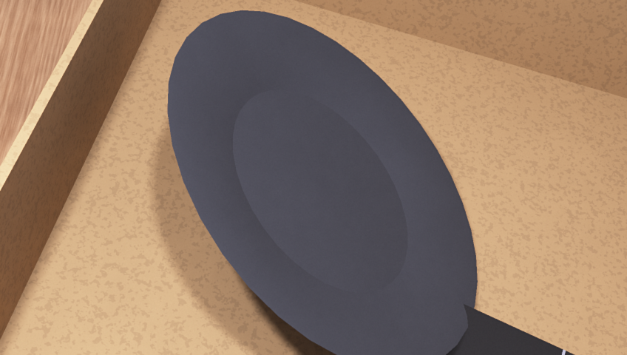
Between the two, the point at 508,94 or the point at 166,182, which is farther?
the point at 508,94

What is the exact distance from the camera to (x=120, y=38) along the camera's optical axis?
0.606 meters

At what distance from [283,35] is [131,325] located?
197 millimetres

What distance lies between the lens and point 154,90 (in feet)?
2.160

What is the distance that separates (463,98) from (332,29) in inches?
4.34

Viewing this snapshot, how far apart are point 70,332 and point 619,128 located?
431mm

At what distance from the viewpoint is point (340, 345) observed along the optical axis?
0.495 meters

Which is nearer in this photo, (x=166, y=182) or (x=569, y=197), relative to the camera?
(x=166, y=182)

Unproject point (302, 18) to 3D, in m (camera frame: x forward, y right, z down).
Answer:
(0.740, -0.009, -0.119)

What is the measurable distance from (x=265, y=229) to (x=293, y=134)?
0.080 metres

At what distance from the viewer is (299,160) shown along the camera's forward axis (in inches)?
22.35

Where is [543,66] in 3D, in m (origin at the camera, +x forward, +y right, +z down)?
(0.755, 0.175, -0.085)

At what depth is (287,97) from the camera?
59.1 cm

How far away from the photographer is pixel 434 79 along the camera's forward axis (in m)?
0.728

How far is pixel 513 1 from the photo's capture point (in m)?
0.718

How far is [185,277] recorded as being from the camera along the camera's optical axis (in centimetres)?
56.7

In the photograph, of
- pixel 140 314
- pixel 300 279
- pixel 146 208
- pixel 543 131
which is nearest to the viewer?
pixel 300 279
